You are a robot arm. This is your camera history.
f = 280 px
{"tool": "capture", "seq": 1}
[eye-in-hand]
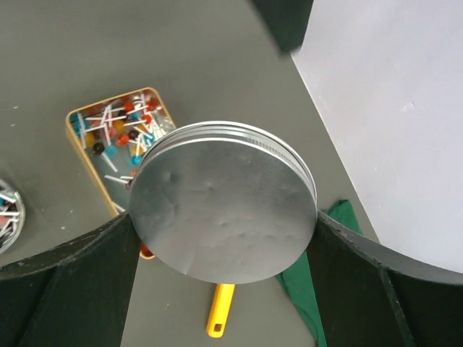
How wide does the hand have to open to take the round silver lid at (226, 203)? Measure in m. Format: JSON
{"value_m": 0.075}
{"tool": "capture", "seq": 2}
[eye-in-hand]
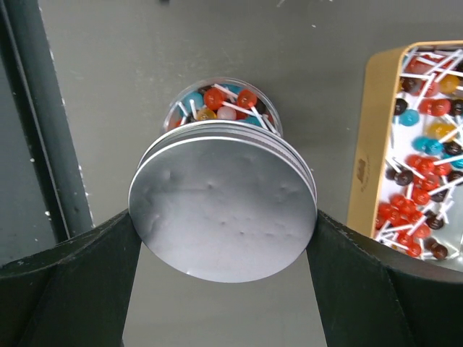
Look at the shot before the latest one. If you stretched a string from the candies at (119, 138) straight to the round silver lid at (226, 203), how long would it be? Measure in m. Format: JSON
{"value_m": 0.300}
